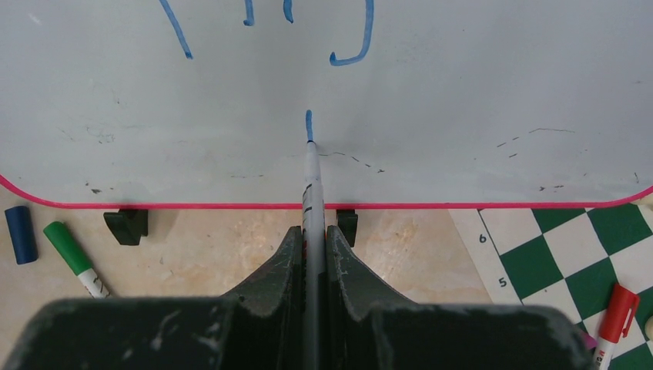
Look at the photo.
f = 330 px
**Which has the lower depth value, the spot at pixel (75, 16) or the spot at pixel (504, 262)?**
The spot at pixel (75, 16).

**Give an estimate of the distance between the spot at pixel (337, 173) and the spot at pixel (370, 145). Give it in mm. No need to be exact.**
About 28 mm.

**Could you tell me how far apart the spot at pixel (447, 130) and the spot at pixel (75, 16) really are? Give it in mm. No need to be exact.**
About 170 mm.

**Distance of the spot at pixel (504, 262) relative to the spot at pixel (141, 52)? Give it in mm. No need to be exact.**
About 265 mm.

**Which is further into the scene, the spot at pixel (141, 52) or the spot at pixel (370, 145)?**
The spot at pixel (370, 145).

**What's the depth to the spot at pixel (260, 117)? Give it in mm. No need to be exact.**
About 166 mm.

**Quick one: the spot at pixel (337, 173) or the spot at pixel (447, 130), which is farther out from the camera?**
The spot at pixel (337, 173).

